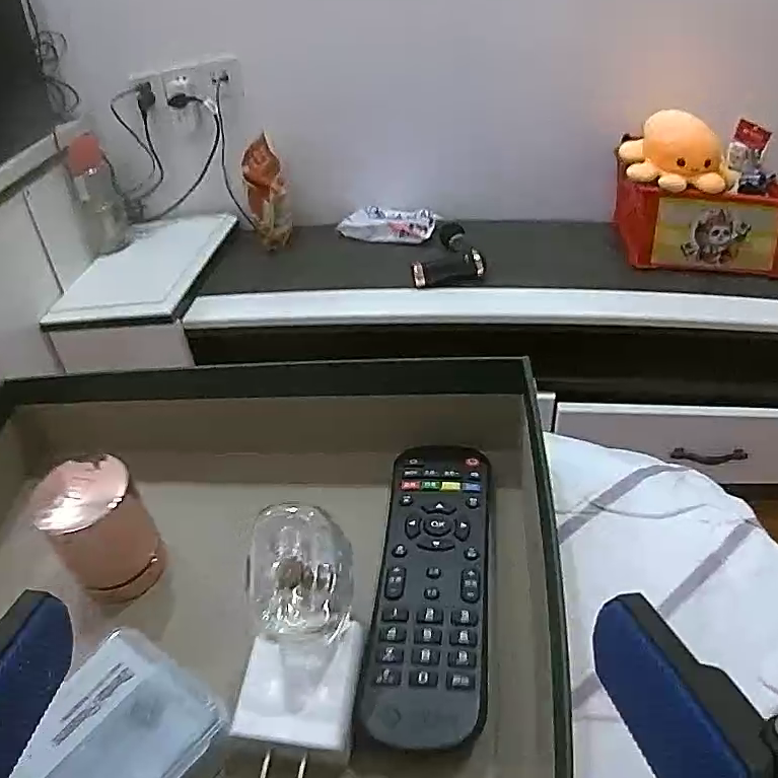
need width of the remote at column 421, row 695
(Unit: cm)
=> 4.2 cm
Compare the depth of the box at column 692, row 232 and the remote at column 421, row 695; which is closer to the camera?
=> the remote
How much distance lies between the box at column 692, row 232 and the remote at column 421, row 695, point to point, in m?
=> 1.043 m
